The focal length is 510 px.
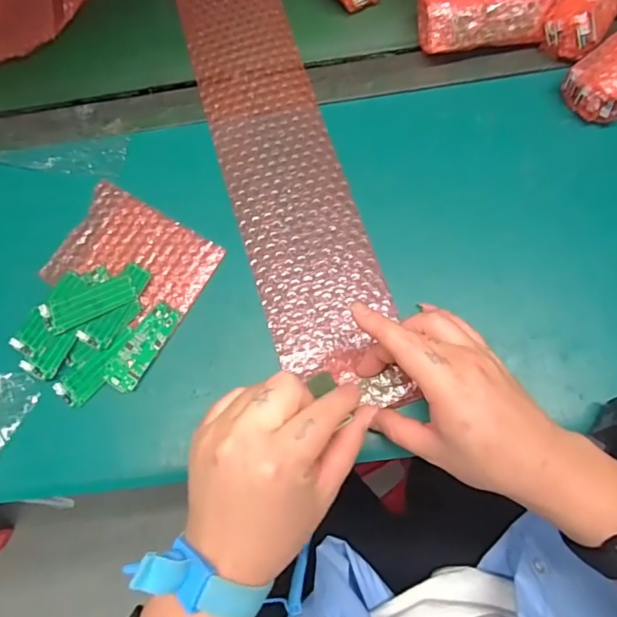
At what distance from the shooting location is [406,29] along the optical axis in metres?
0.46

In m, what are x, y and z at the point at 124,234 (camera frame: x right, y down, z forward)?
(-0.155, -0.062, 0.417)

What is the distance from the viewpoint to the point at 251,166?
42.5cm

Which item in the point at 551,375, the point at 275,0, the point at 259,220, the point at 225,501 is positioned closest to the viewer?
the point at 225,501

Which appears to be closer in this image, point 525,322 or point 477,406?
point 477,406

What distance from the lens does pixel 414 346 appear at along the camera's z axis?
0.32m

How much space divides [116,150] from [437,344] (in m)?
0.32

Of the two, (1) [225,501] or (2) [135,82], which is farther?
(2) [135,82]

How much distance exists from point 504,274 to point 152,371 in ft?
0.94

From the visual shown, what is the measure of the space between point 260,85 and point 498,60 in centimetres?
20.7

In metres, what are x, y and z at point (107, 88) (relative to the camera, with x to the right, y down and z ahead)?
(-0.192, -0.210, 0.471)

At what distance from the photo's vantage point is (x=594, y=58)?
15.36 inches

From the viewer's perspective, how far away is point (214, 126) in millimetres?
439

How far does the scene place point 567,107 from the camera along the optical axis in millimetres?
421

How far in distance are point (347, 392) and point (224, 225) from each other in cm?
19.1

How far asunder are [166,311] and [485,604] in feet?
1.12

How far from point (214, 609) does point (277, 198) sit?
29.2 centimetres

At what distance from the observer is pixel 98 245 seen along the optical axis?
0.42m

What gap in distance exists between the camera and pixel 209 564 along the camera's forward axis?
10.72 inches

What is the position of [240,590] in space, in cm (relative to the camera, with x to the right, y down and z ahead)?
(-3.7, 15.2, 27.7)

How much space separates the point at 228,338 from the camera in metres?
0.40

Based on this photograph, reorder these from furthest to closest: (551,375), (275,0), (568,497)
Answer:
(275,0) > (551,375) > (568,497)

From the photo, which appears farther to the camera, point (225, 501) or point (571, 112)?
point (571, 112)
